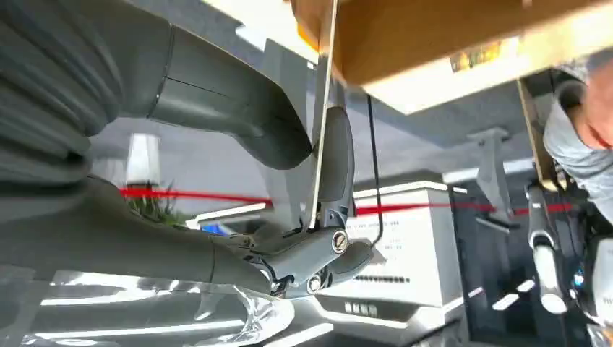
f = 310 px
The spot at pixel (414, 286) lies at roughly 5.15 metres from the camera.
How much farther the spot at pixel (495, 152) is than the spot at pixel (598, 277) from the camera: 1.87 metres.
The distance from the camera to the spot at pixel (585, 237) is 1.43 metres.
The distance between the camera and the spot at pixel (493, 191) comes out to 3.17 metres.
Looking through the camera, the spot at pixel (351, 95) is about 2.26 metres away.
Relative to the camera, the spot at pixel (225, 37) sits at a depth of 1.51 metres.
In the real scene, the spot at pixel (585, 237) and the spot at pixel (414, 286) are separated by 4.06 metres, point to point.
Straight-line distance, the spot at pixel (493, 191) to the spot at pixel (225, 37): 2.95 metres.
